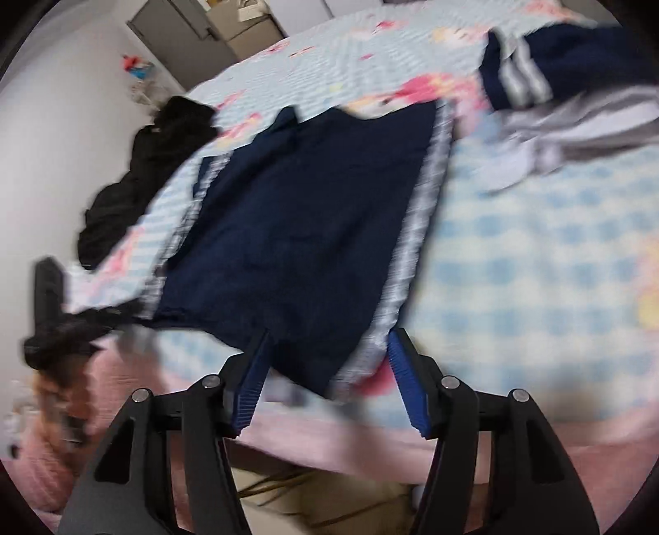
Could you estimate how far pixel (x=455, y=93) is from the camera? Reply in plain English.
The camera is 21.4 cm from pixel (x=455, y=93).
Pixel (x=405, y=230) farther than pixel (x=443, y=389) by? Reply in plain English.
It's 7.6 cm farther away.
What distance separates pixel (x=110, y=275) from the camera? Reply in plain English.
Pixel (x=110, y=275) sits about 31.9 cm away.
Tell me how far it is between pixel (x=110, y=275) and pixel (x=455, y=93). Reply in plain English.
About 57.6 cm.
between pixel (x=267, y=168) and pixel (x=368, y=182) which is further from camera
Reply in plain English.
The farther one is pixel (x=267, y=168).
